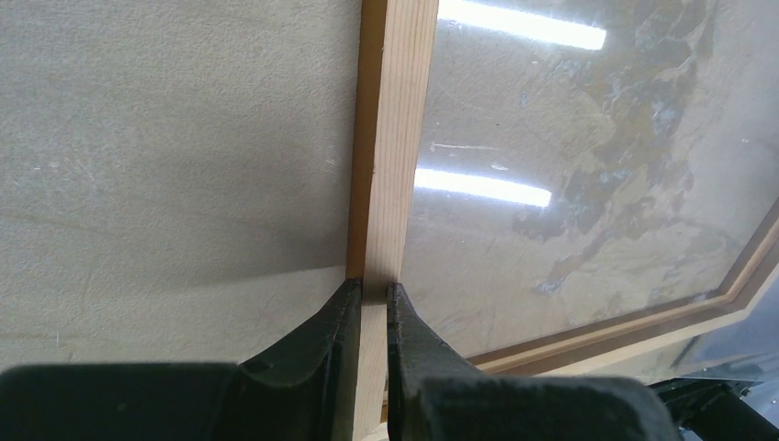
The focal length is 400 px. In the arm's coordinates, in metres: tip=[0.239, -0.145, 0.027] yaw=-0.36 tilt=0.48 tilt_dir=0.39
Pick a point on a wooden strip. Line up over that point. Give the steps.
Wooden strip: at (399, 20)
Spot straight below the gripper: (360, 263)
Gap right in the image: about 0.010 m
Gap up in the image: about 0.089 m
Image right, in the arm's axes = (cos(yaw), sin(yaw)) = (cos(-0.36), sin(-0.36)) = (0.936, -0.352)
Image up, in the arm's axes = (-sin(yaw), cos(yaw)) = (0.352, 0.936)
Move = gap right * image right + gap up * image up = 0.010 * (0.936, -0.352) + 0.089 * (0.352, 0.936) = (0.041, 0.080) m
New position = tip + move = (0.239, -0.145) + (0.041, 0.080) = (0.280, -0.065) m
Distance to move = sqrt(0.041^2 + 0.080^2) = 0.090 m
Lined up already (within 0.02 m)? 0.090 >= 0.02, so no
